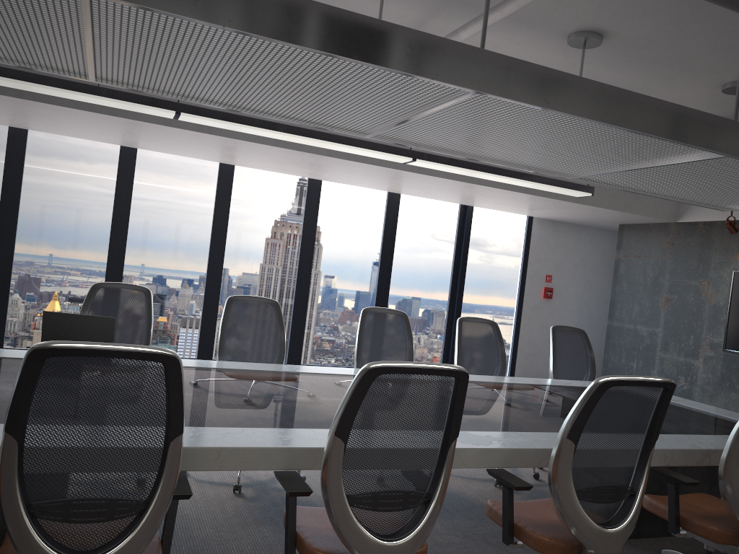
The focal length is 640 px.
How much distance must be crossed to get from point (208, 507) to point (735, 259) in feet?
21.5

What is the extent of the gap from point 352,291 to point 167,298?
7.87 ft

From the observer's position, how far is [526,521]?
8.87 feet

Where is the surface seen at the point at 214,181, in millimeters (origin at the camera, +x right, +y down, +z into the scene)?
(-1912, -1181, 7906)

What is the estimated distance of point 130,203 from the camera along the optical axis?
754 cm

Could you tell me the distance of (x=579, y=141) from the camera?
12.0 feet

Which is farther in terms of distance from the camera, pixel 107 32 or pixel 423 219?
pixel 423 219

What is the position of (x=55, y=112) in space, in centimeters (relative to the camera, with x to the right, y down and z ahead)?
(-282, -148, 576)

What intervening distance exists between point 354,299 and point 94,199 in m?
3.47

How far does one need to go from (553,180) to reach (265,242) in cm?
373

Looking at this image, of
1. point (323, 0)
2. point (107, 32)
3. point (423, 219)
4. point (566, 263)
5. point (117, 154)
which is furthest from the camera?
point (566, 263)

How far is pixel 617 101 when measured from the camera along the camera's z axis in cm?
317

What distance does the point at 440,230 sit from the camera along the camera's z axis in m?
9.14

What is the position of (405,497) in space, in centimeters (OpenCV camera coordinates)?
(12, 76, 220)

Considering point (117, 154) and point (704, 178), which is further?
point (117, 154)

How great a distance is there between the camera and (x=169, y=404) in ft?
6.04

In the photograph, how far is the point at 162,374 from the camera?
6.06 feet

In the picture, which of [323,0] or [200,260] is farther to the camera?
[200,260]

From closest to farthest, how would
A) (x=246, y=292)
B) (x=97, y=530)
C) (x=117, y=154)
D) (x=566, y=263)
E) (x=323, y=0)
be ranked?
(x=97, y=530), (x=323, y=0), (x=117, y=154), (x=246, y=292), (x=566, y=263)

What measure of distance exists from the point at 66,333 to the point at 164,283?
4410 millimetres

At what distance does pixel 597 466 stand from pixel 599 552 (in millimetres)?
322

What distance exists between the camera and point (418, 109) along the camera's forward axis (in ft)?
11.0

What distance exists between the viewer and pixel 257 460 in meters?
2.33
